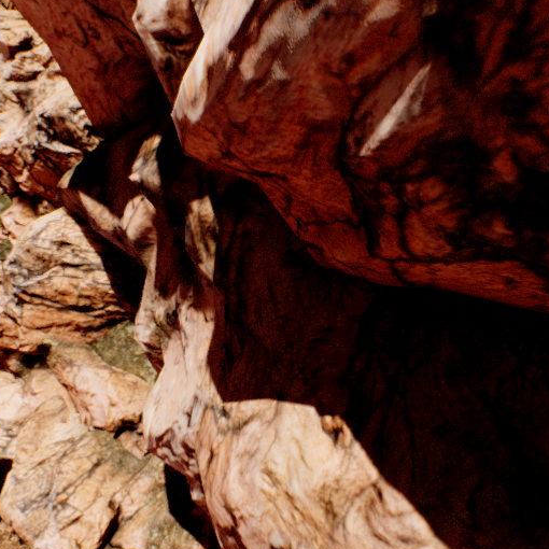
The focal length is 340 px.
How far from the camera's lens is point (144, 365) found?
2719cm

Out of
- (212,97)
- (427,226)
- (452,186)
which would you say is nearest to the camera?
(452,186)

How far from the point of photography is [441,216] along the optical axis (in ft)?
16.6

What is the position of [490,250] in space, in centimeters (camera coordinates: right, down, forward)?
(327, -36, 521)

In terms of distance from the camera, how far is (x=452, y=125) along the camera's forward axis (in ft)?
14.5

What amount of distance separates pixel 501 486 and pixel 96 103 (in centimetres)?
2963

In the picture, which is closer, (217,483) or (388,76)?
(388,76)

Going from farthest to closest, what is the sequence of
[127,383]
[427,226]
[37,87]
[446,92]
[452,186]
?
[37,87] > [127,383] > [427,226] > [452,186] > [446,92]

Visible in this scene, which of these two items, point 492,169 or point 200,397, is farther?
point 200,397

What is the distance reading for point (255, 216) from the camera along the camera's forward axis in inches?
481

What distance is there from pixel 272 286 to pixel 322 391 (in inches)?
151

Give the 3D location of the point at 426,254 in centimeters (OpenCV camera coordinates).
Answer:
(275, -35, 623)

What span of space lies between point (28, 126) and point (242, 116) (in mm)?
32179

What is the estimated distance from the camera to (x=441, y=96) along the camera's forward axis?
432cm

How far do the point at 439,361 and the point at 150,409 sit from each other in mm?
14549

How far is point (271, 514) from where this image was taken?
876cm

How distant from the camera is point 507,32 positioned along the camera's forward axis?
3644mm

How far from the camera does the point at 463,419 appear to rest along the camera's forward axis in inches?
279

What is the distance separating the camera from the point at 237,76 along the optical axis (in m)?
5.80

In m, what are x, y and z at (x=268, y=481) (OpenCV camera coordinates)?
(-0.16, 5.48, 8.90)

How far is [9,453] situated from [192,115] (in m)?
29.8

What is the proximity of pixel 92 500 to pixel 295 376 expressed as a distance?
19.7 metres
